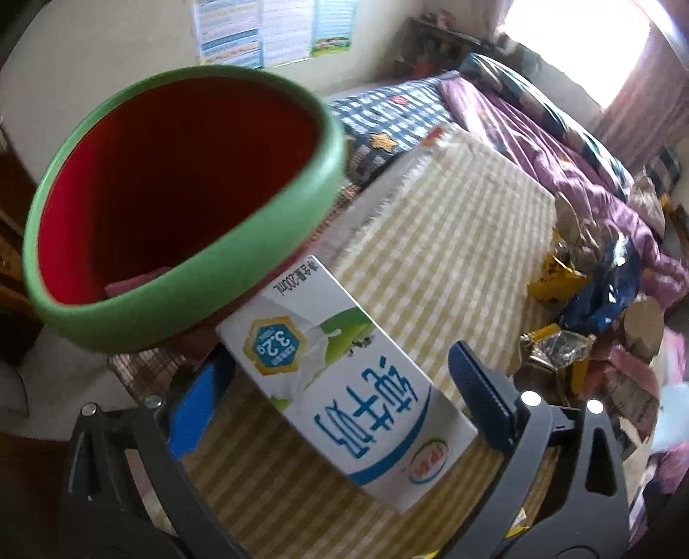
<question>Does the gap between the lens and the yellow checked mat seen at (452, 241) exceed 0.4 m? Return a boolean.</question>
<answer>false</answer>
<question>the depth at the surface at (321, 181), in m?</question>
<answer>approximately 0.109 m</answer>
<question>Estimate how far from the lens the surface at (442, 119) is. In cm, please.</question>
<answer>approximately 89.7 cm</answer>
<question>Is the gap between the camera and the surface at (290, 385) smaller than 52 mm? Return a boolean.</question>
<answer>false</answer>
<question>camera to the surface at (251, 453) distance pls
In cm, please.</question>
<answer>approximately 10.1 cm</answer>
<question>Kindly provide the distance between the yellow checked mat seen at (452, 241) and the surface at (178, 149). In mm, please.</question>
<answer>approximately 274 mm</answer>
